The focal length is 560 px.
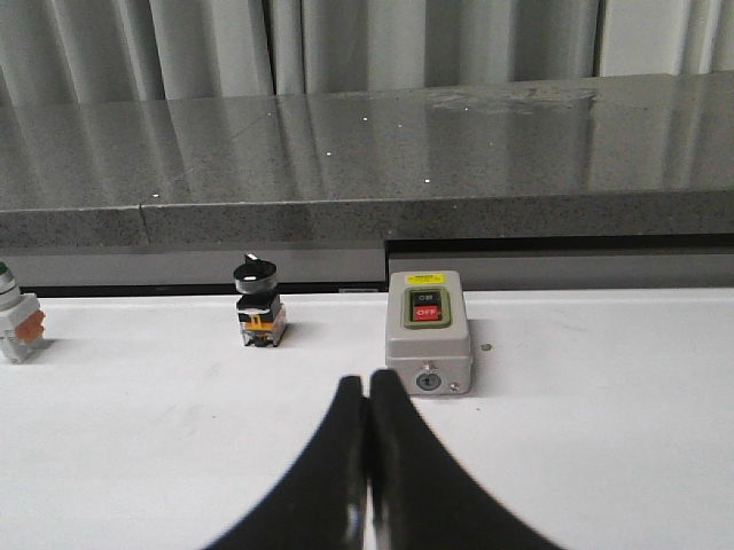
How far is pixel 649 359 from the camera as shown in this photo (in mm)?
418

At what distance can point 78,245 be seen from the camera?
21.18 inches

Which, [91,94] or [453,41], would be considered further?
[91,94]

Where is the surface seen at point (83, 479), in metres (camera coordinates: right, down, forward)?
(-0.172, 0.134, 0.349)

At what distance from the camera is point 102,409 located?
1.337 feet

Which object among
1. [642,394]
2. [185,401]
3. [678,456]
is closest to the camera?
[678,456]

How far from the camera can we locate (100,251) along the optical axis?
0.549m

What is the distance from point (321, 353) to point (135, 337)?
170 mm

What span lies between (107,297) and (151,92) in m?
0.670

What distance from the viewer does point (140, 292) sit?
56.9 centimetres

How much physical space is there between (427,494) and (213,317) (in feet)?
1.539

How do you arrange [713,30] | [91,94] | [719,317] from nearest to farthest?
[719,317]
[713,30]
[91,94]

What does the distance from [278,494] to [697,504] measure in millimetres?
314

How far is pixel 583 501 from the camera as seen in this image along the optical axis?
0.310m

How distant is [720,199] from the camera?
45.4 cm

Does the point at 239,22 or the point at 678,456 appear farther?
the point at 239,22

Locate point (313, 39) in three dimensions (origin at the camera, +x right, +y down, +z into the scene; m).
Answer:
(-0.089, -0.400, 1.021)

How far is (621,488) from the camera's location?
0.316 meters

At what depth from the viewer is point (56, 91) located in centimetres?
116.4

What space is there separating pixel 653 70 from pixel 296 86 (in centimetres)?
63.3

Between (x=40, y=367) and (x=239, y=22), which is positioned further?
(x=239, y=22)

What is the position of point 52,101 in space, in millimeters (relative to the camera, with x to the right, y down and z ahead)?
(-638, -329, 1169)

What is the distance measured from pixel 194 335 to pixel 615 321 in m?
0.354
